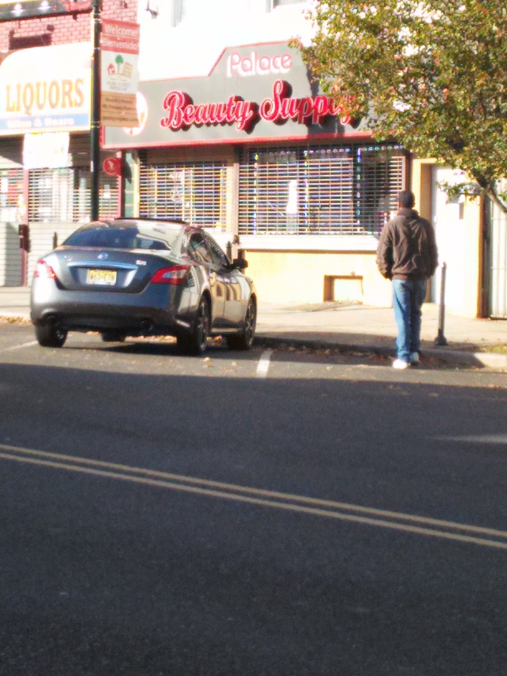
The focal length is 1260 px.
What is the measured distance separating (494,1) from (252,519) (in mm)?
9592

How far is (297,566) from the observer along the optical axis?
16.9 ft

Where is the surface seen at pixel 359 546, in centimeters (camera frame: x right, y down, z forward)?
(46, 91, 550)

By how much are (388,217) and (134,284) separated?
8.99 meters

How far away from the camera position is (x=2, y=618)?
14.5 ft

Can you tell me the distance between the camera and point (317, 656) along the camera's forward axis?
4.09 m

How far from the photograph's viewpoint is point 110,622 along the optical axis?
439cm

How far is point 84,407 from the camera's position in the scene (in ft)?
30.7

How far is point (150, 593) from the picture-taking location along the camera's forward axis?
473 centimetres

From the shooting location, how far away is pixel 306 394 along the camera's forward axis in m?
10.6

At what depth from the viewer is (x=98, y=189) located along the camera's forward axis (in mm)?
20797

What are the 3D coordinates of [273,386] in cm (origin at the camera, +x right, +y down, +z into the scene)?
(17, 43, 1109)

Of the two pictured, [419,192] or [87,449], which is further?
[419,192]

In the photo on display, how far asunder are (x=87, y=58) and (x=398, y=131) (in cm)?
1185

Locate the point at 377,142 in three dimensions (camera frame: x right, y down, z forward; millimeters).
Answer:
(2071, -3263, 21078)

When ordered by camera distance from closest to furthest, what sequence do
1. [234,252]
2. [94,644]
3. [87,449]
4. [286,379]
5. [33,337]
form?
[94,644] → [87,449] → [286,379] → [33,337] → [234,252]

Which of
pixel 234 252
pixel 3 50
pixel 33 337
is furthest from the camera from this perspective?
pixel 3 50

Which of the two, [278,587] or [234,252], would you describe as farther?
[234,252]

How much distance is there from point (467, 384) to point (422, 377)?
0.58 m

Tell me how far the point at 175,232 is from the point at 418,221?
8.71ft

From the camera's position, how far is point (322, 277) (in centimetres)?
2195

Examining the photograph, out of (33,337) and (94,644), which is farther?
(33,337)

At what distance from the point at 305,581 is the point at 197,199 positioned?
19.1 metres
